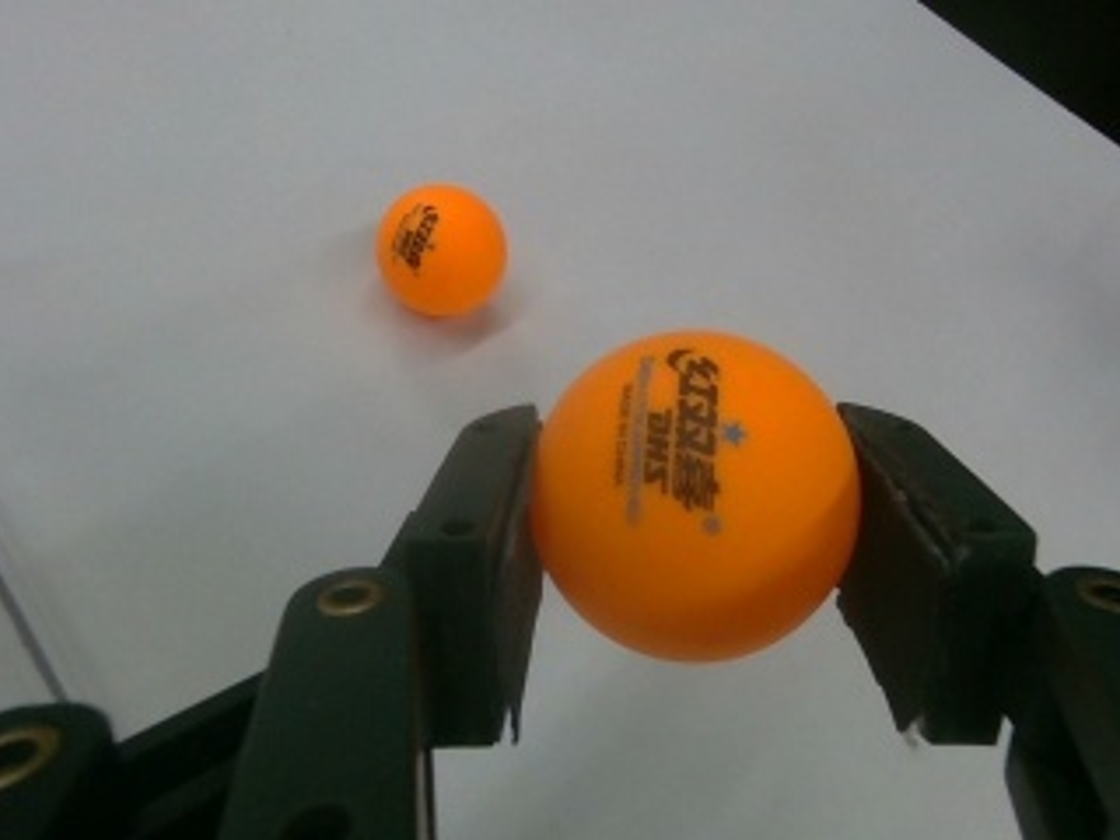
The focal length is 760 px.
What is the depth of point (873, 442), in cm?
8.0
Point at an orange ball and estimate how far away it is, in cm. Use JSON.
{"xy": [698, 474], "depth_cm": 6.9}
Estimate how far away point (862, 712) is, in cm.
21.4
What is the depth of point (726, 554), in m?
0.07
